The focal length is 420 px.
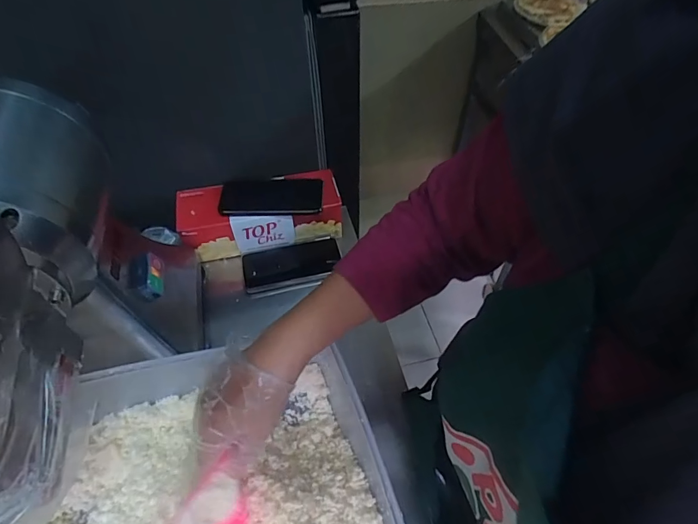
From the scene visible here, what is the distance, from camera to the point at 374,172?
1.658 m

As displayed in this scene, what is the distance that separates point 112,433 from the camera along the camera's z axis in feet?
1.515

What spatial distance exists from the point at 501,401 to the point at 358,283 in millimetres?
165

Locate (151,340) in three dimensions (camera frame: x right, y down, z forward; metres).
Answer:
(-0.242, 0.096, 0.518)

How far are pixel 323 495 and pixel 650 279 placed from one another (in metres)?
0.370

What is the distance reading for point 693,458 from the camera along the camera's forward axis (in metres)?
0.158

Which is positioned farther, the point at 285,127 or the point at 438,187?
the point at 285,127

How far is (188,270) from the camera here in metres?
0.707

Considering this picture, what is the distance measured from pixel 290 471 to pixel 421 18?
1.277 meters

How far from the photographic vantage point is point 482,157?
1.075 feet

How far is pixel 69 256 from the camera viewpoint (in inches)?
14.39

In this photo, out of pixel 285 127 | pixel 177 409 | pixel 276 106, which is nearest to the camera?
pixel 177 409

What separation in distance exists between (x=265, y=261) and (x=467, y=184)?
1.543ft

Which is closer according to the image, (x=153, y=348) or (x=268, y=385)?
(x=268, y=385)

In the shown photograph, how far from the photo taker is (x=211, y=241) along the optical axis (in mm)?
689

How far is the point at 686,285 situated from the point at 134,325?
20.34 inches

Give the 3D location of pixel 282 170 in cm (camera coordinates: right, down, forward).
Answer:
(-11.8, -16.3, 75.5)

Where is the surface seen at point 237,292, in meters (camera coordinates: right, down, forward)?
(-0.211, 0.057, 0.797)

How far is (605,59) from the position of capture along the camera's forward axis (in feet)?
0.707

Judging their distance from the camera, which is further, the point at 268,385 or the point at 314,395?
the point at 314,395

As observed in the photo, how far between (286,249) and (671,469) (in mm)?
624

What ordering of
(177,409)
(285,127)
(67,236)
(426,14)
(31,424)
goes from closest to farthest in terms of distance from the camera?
(31,424), (67,236), (177,409), (285,127), (426,14)

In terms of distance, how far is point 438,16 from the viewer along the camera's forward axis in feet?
4.271
